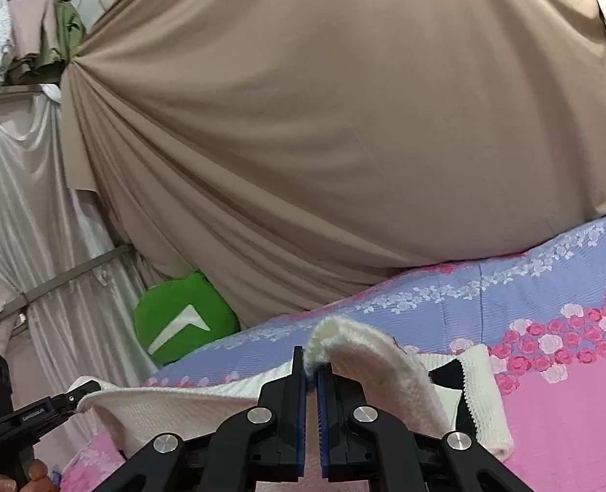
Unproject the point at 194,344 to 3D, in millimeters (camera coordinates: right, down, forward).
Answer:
(-347, 305, 865)

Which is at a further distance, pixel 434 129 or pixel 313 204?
pixel 313 204

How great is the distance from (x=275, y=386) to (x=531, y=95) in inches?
26.77

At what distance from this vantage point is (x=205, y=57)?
55.5cm

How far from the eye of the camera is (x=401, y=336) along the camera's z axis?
19.61 inches

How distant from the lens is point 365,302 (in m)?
0.65

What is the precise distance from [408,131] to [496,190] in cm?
21.9

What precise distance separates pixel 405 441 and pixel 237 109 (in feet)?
2.11

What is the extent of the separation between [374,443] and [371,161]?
55.2 centimetres

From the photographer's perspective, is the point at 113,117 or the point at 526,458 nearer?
the point at 526,458

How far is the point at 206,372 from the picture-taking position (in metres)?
0.73

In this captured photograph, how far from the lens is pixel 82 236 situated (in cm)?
83.1

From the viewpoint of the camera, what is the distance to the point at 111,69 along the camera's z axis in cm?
63.5

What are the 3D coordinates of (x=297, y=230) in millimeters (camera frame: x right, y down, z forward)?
(-12, -37, 700)

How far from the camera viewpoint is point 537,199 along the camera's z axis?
0.49 m

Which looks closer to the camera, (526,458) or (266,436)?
(266,436)

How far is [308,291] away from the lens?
2.667 ft

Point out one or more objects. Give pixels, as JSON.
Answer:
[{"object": "bedspread", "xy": [601, 393]}, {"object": "sweater", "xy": [373, 368]}]
